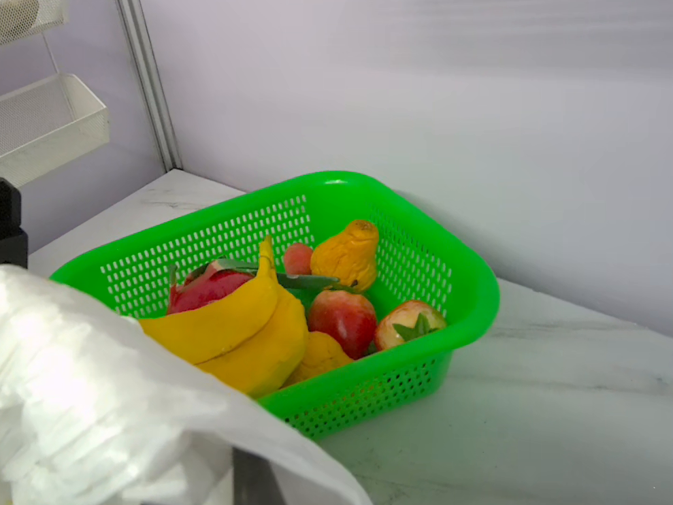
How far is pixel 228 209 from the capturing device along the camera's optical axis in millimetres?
501

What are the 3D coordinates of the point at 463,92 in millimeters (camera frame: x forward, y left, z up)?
(476, -113, 145)

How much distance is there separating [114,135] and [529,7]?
0.641 m

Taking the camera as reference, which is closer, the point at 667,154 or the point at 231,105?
the point at 667,154

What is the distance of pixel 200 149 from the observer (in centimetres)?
78.6

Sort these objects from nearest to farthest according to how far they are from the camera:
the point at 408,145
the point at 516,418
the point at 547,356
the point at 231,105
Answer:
1. the point at 516,418
2. the point at 547,356
3. the point at 408,145
4. the point at 231,105

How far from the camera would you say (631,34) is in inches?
15.31

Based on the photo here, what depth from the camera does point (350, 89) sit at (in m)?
0.544

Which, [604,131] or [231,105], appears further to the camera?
[231,105]

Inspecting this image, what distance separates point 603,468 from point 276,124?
470 mm

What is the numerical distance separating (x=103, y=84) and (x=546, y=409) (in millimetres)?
723

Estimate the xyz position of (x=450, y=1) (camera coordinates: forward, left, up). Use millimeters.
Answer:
(438, -97, 214)

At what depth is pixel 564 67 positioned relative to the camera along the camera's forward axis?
0.422 m

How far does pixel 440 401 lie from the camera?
423 mm

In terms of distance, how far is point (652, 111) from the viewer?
0.409 meters

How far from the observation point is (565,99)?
1.423ft

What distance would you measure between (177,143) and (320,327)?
21.64 inches

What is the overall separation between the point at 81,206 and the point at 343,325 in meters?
0.562

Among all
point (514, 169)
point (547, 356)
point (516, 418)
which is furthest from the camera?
point (514, 169)

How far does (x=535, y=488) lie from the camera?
0.372 metres

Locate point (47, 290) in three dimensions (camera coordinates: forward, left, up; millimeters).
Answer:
(94, 66, -9)

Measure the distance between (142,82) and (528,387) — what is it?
703 mm

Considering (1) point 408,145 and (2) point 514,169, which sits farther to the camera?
(1) point 408,145
